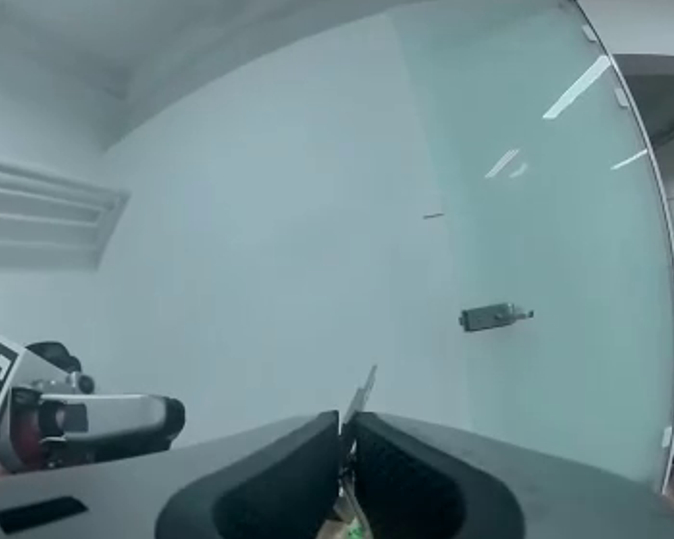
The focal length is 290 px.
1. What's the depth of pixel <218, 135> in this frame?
Measured from the camera, pixel <218, 135> is 52.5 inches away.
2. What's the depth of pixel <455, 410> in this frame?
Measured from the camera, pixel <455, 410> is 36.4 inches away.
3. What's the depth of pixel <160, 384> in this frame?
Measured from the camera, pixel <160, 384> is 55.4 inches away.
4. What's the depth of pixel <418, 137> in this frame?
Measured from the camera, pixel <418, 137> is 39.3 inches away.
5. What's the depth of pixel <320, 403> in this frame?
Measured from the camera, pixel <320, 403> is 43.0 inches away.
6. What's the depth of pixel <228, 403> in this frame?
Measured from the camera, pixel <228, 403> is 49.1 inches away.
